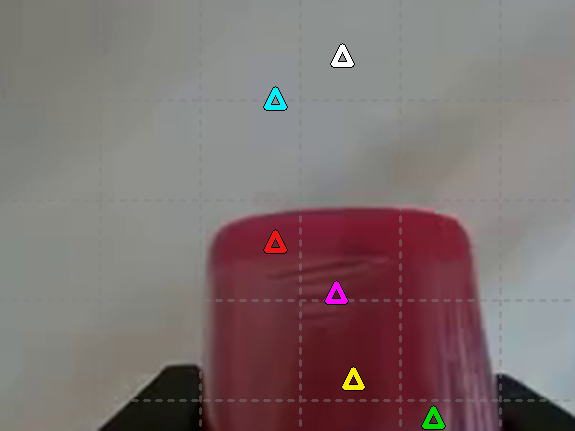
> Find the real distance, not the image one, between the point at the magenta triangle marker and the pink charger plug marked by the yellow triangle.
0.3 in.
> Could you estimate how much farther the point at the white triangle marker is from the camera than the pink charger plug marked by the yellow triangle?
3.1 in.
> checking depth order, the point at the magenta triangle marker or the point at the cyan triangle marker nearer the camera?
The point at the magenta triangle marker.
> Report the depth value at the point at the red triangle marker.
3.5 in.
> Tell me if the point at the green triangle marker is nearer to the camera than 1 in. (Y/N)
N.
